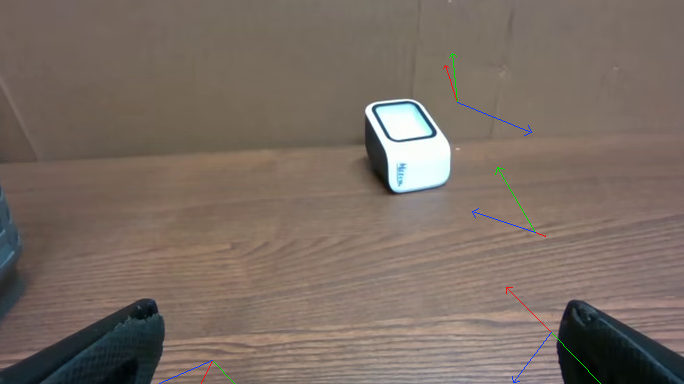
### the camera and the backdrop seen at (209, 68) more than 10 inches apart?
yes

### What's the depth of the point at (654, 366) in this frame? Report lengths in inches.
2.5 inches

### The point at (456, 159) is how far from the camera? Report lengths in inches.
22.2 inches

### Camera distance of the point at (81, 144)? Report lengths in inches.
24.0 inches

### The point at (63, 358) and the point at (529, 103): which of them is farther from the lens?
the point at (529, 103)

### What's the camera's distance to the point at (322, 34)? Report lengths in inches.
21.4 inches

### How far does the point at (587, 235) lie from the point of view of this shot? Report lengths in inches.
15.4 inches

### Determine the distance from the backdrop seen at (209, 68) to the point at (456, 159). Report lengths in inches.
15.8 inches

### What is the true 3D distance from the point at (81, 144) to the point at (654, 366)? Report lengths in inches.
29.1 inches

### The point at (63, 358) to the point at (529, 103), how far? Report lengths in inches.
26.9 inches

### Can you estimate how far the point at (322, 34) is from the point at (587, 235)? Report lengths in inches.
17.1 inches

